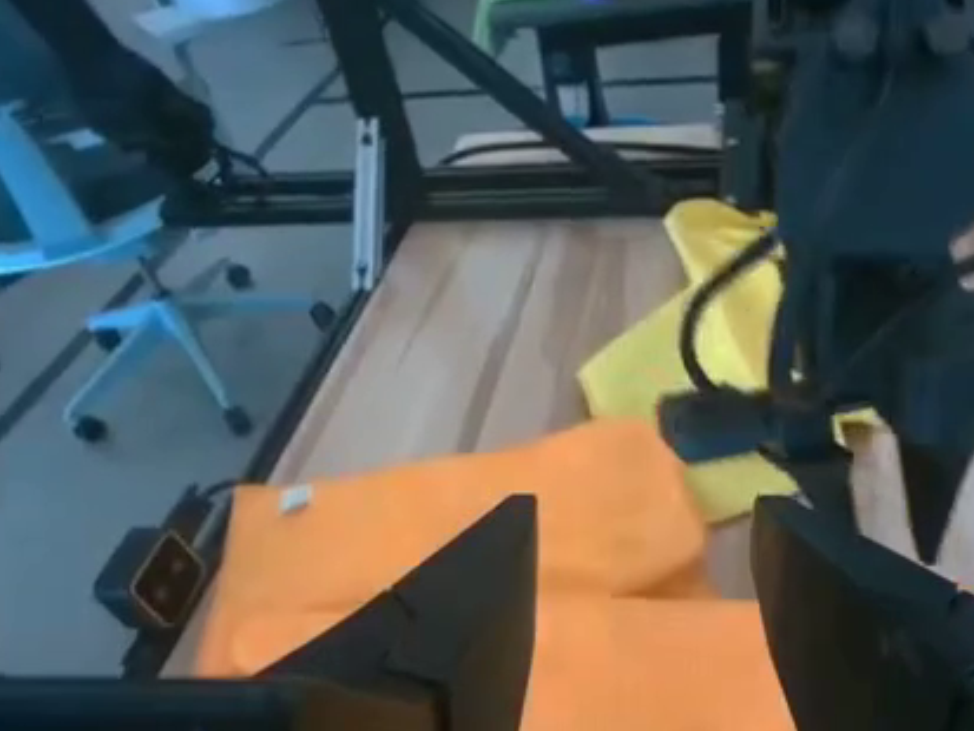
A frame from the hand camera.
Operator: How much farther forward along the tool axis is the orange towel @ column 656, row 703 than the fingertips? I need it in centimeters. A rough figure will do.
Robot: 19 cm
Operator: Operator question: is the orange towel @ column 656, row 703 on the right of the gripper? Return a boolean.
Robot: true
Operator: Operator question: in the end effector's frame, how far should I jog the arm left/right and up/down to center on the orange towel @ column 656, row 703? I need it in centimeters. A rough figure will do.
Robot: 3 cm right and 21 cm down
